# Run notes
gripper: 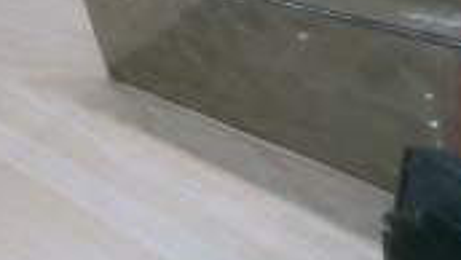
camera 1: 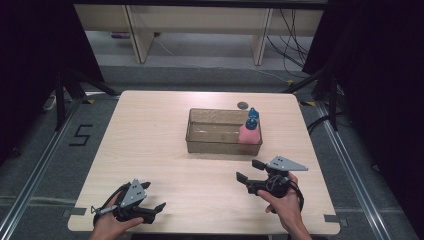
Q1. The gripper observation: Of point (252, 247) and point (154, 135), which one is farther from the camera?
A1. Point (154, 135).

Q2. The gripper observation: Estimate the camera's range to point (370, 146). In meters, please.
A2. 0.232 meters.

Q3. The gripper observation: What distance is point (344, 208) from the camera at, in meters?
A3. 0.242 meters.

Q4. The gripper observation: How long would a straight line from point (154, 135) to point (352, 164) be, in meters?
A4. 0.096 meters.

